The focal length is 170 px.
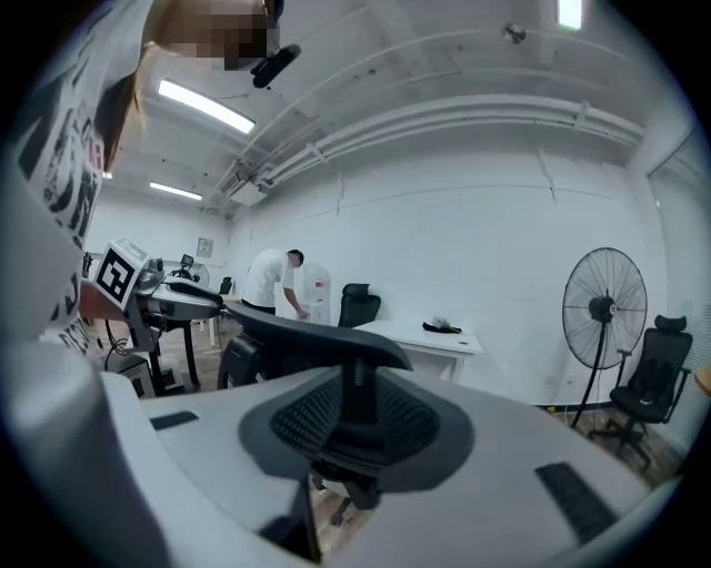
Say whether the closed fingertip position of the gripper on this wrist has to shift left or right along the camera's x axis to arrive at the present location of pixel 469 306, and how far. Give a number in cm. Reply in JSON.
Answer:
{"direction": "right", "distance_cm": 101.0}

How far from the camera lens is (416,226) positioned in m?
1.621

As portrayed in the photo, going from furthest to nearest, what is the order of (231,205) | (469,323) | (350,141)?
(231,205) → (350,141) → (469,323)

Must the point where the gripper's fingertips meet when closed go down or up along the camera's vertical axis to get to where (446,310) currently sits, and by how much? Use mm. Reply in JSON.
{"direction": "down", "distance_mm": 193}

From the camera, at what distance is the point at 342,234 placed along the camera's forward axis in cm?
209.8

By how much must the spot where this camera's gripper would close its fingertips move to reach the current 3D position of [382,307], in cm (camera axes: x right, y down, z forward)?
(28.3, 20.8, 165.3)

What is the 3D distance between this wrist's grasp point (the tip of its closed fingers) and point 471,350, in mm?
1094

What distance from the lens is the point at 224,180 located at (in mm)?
2562

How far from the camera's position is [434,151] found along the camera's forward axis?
1534mm

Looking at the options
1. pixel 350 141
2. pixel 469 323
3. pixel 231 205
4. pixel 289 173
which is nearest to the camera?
pixel 469 323

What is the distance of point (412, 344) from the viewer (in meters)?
1.024

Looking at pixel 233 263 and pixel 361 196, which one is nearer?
pixel 361 196

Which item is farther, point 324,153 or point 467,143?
point 324,153

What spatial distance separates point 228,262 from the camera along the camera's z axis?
4.229m

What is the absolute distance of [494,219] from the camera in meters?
1.232

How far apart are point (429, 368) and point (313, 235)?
222.2 centimetres

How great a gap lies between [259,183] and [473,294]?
11.924 feet

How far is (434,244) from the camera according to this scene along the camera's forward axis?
4.976 ft

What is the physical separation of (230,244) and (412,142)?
5189 mm

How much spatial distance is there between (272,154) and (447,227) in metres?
2.902

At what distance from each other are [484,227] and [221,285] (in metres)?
5.039

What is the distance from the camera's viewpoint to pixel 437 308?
4.824 feet

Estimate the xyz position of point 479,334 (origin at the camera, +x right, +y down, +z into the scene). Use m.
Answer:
(1.086, 0.453, 1.259)

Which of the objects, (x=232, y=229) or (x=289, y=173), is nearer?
(x=289, y=173)

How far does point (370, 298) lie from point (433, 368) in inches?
36.56

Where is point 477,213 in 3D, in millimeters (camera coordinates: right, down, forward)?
(1139, -665, 1319)

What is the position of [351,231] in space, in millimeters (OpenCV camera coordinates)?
(-66, -652, 2029)
